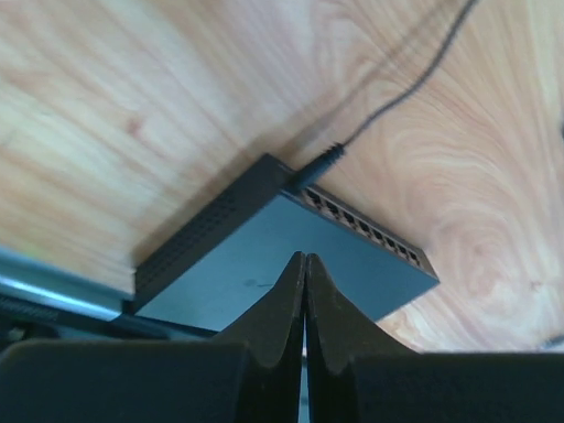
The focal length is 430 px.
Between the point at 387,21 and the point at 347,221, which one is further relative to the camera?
the point at 347,221

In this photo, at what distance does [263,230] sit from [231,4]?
0.302ft

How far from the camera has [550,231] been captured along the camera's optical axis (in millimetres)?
318

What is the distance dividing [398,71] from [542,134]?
111 millimetres

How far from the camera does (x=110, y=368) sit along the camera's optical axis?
3.2 centimetres

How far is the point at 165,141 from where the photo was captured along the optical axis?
0.557 ft

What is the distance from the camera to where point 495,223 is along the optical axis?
28.5 centimetres

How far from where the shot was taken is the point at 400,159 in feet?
0.694

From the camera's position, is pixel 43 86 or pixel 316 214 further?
pixel 316 214

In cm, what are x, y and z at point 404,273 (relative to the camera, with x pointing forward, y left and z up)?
(25.3, -7.3, -3.7)

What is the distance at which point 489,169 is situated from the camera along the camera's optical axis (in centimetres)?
23.7

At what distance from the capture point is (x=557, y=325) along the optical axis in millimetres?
533

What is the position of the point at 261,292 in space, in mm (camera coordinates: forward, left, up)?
(230, 11, -43)

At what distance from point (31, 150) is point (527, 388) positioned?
0.172m

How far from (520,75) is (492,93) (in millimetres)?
14

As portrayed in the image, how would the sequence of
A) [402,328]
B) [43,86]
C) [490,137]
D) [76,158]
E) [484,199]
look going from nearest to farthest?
[43,86] < [76,158] < [490,137] < [484,199] < [402,328]

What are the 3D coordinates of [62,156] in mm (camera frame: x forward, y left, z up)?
(164, 82, 20)

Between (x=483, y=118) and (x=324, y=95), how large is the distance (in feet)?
0.287

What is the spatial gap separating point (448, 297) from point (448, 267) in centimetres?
6.0

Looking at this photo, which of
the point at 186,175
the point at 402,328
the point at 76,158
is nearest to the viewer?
the point at 76,158

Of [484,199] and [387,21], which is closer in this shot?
[387,21]

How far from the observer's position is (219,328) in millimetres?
251

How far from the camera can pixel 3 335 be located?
0.687 feet
